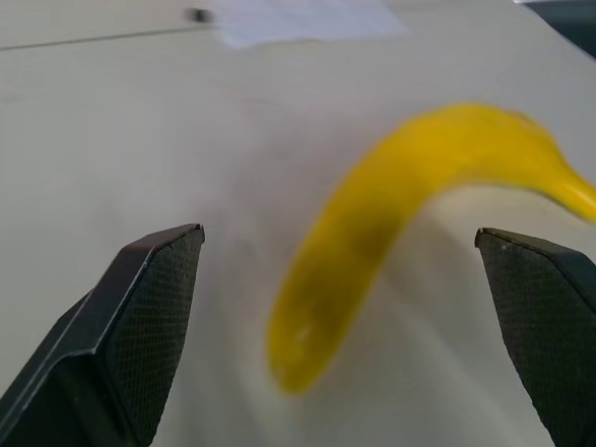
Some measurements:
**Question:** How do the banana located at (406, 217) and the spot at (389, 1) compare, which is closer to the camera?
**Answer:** The banana located at (406, 217), by the look of it.

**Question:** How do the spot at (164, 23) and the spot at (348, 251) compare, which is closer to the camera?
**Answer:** The spot at (348, 251), by the look of it.

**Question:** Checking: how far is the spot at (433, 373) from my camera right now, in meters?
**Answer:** Approximately 0.120 m.

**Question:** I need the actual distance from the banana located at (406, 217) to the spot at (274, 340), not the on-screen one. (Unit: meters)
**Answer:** That's roughly 0.063 m.

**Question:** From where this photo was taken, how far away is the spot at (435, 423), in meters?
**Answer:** Somewhere near 0.108 m.

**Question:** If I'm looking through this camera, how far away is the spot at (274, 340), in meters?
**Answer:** About 0.118 m.

